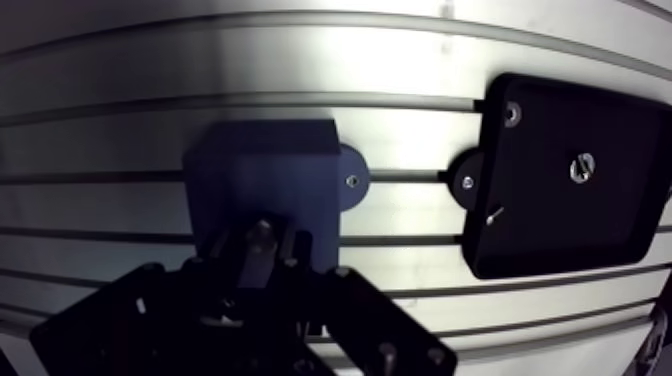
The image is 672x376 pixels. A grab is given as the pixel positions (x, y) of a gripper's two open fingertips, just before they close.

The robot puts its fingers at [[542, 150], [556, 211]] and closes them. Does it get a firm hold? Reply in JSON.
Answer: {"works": false, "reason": "misses"}

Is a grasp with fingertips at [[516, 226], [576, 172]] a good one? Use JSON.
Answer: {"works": false, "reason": "finger_hits_object"}

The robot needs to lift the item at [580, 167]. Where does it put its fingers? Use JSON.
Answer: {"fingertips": [[565, 190], [592, 139]]}

